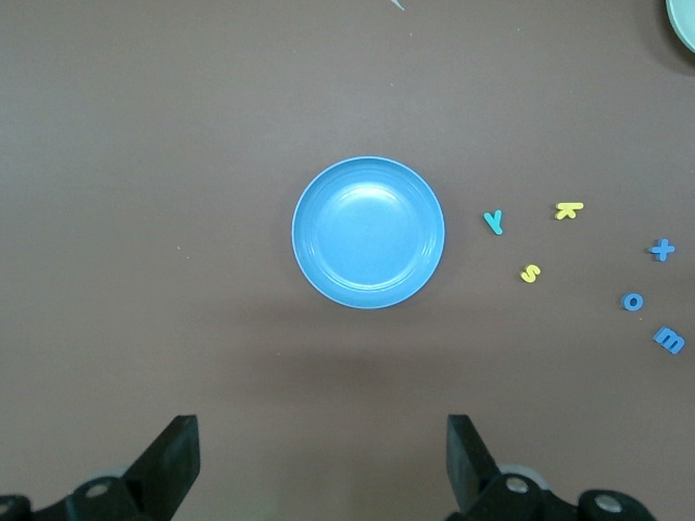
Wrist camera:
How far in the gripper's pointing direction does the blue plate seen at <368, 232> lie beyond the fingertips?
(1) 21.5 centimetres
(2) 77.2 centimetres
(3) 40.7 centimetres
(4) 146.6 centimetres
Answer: 3
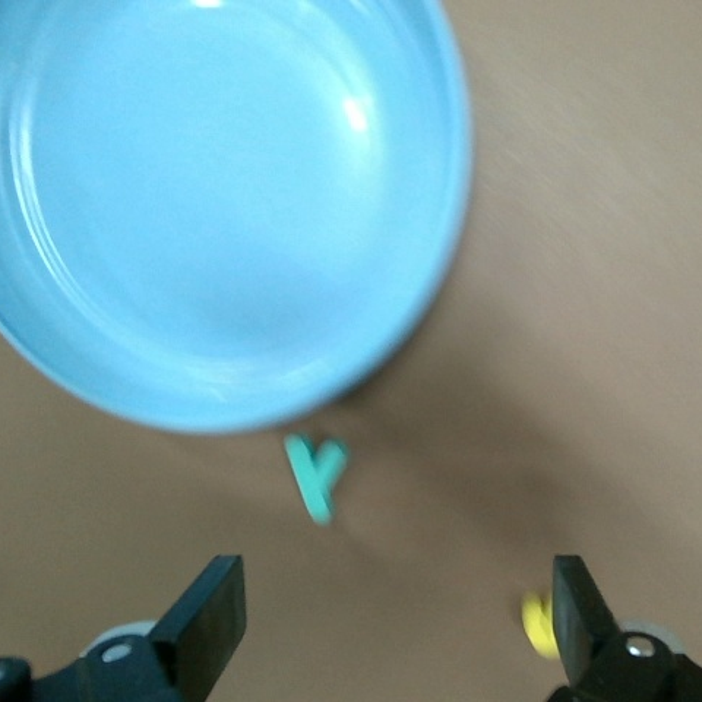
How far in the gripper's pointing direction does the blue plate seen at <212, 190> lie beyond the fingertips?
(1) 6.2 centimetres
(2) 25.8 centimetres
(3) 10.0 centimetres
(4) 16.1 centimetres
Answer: 1
